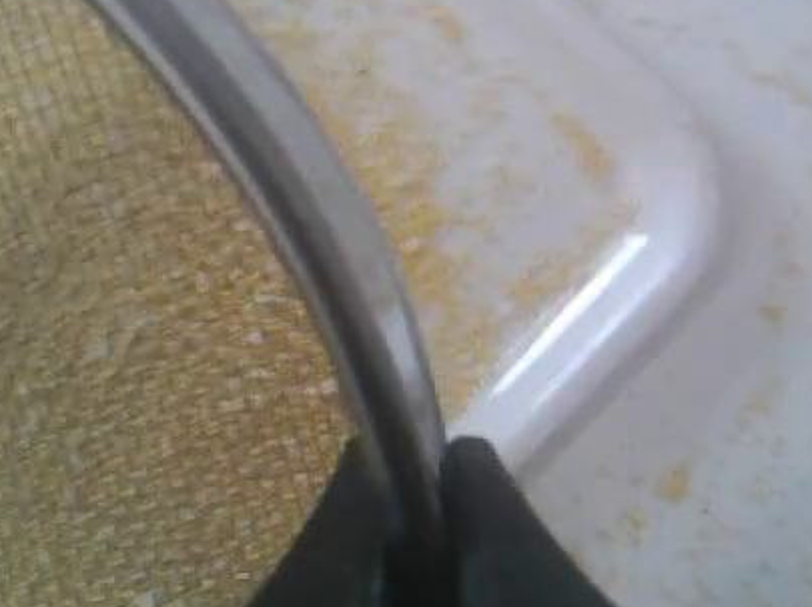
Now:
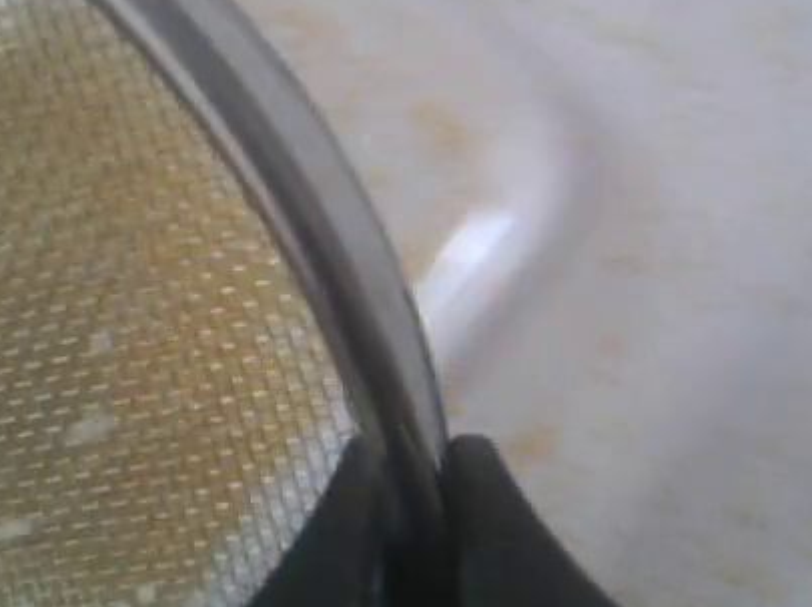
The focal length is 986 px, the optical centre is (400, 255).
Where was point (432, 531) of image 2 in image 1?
on the gripper
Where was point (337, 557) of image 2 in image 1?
on the gripper
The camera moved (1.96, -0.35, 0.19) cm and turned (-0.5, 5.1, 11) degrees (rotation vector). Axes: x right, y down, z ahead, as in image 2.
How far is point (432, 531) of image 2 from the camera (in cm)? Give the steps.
Same point in image 1: it moves with the camera, so can't triangulate
Depth by eye: about 9.6 cm
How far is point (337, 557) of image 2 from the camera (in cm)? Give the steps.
Same point in image 1: it moves with the camera, so can't triangulate
Depth by eye: about 8.9 cm
